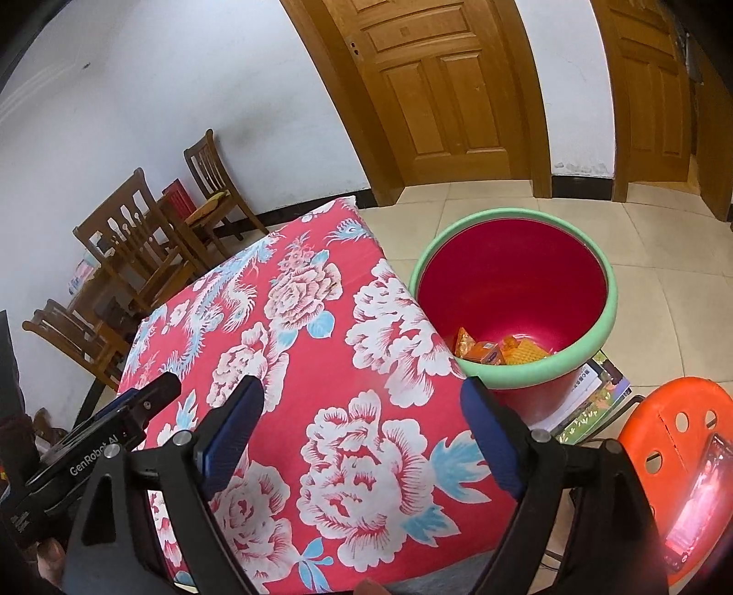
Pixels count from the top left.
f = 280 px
[request] If I'm looking through this camera, how far away is pixel (x=147, y=238)? (in meters)
[reply] 0.970 m
[request] Please report the distance between the lens and pixel (x=432, y=162). (in meters)
[reply] 1.457 m
[request] How far away does pixel (x=382, y=307) sit from the point where this was shot? (in meters)
[reply] 0.281 m
[request] Find the depth of pixel (x=347, y=362). (in meters)
[reply] 0.251 m
[request] Report the depth value at pixel (x=286, y=298). (in meters)
[reply] 0.357 m
[request] i need the depth for pixel (x=545, y=227)
(in meters)
[reply] 0.306 m
[request] Checking: how far is pixel (x=545, y=227) from pixel (x=286, y=298)? (in meters)
[reply] 0.356 m
